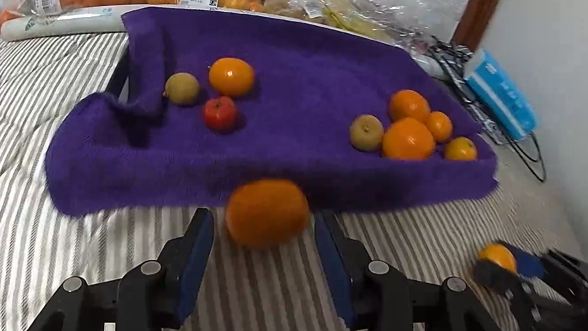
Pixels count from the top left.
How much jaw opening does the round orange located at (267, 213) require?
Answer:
4.1 centimetres.
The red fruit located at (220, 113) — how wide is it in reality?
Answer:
2.4 centimetres.
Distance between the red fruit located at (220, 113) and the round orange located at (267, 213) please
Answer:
8.2 centimetres.
